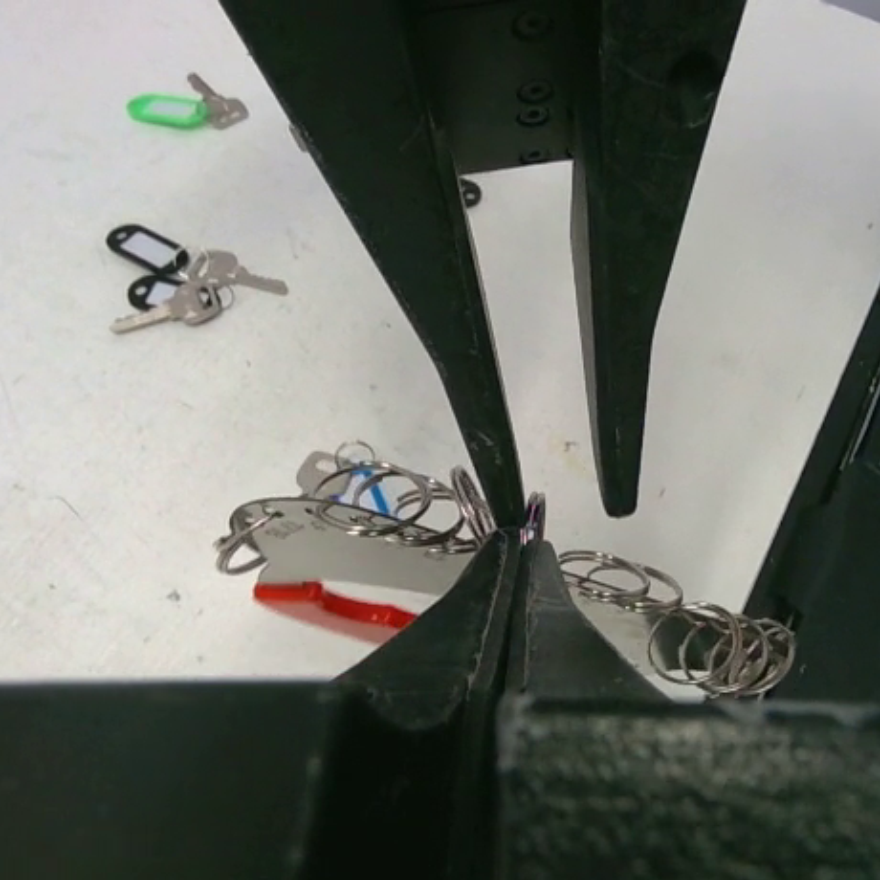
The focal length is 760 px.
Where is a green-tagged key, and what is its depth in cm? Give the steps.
Pixel: (182, 113)
Opposite edges: (127, 103), (206, 117)
Span in the image = √((206 − 127)² + (117 − 103)²) = 80 px
Physical span ≈ 5.0 cm
Distance from the camera = focal length × physical span ÷ span in the image = 760 × 5.0 ÷ 80 = 47.5 cm
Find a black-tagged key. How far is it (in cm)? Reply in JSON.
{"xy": [132, 240], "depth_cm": 40.1}
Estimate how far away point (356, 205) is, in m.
0.108
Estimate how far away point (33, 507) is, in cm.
33.5
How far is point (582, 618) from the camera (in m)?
0.101
